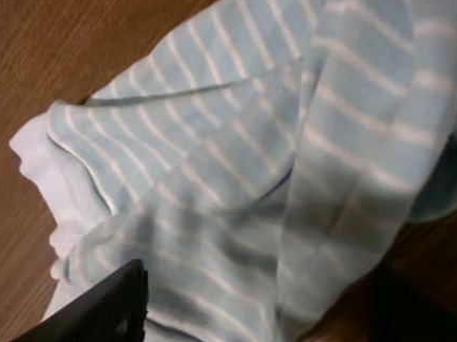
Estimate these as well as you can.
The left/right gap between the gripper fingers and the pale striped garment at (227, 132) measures 1.0 cm to the left.
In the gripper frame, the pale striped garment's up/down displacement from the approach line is 2.9 cm up.
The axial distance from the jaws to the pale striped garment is 3.3 cm.
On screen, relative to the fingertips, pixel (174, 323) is lower.
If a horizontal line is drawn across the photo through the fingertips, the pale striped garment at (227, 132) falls above it.
